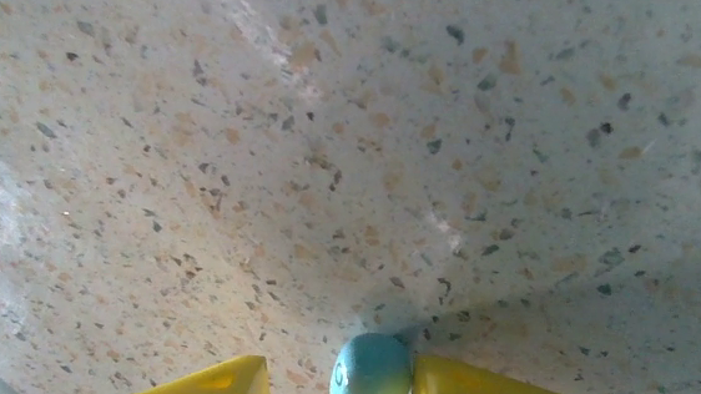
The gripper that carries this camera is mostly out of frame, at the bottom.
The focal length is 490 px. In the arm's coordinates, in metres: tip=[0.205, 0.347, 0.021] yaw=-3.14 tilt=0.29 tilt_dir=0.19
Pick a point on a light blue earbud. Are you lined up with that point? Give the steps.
Light blue earbud: pixel (371, 380)
Going straight down, the gripper lands at: (339, 379)
Gap right in the picture ~ 0.006 m
Gap up in the picture ~ 0.003 m
Picture right, in the arm's axes = (cos(yaw), sin(yaw)) = (cos(-3.14), sin(-3.14)) = (-1.000, -0.002)
Picture up, in the arm's axes = (-sin(yaw), cos(yaw)) = (0.002, -1.000)
Move = gap right * picture right + gap up * picture up = 0.006 * (-1.000, -0.002) + 0.003 * (0.002, -1.000) = (-0.006, -0.003) m
Target = tip + move = (0.205, 0.347) + (-0.006, -0.003) = (0.199, 0.344) m
Length of the move = sqrt((-0.006)**2 + (-0.003)**2) = 0.007 m
Lined up (within 0.02 m)? 0.007 < 0.02, so yes
